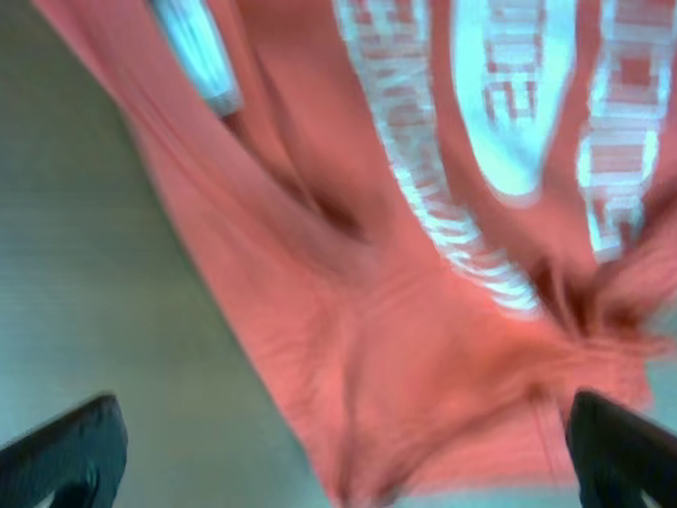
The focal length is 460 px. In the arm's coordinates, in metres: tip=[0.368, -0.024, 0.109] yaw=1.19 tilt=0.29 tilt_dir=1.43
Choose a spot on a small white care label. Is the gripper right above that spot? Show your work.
Small white care label: at (215, 68)
Spot straight below the gripper: (273, 233)
Error right in the picture ~ -0.018 m
Error up in the picture ~ 0.067 m
Picture right, in the arm's axes = (cos(yaw), sin(yaw)) = (cos(1.19), sin(1.19)) = (0.372, 0.928)
Picture up, in the arm's axes = (-sin(yaw), cos(yaw)) = (-0.928, 0.372)
Move = error right * picture right + error up * picture up = -0.018 * (0.372, 0.928) + 0.067 * (-0.928, 0.372) = (-0.069, 0.008) m
Target = tip + move = (0.368, -0.024) + (-0.069, 0.008) = (0.299, -0.016) m
Distance to move = sqrt((-0.069)**2 + 0.008**2) = 0.069 m
Lined up (within 0.02 m)? 0.069 >= 0.02, so no
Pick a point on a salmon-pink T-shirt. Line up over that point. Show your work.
Salmon-pink T-shirt: at (487, 167)
Spot straight below the gripper: (273, 233)
Error right in the picture ~ 0.103 m
Error up in the picture ~ 0.023 m
Picture right, in the arm's axes = (cos(yaw), sin(yaw)) = (cos(1.19), sin(1.19)) = (0.372, 0.928)
Picture up, in the arm's axes = (-sin(yaw), cos(yaw)) = (-0.928, 0.372)
Move = error right * picture right + error up * picture up = 0.103 * (0.372, 0.928) + 0.023 * (-0.928, 0.372) = (0.017, 0.104) m
Target = tip + move = (0.368, -0.024) + (0.017, 0.104) = (0.385, 0.080) m
Distance to move = sqrt(0.017**2 + 0.104**2) = 0.105 m
Lined up already (within 0.02 m)? 0.105 >= 0.02, so no
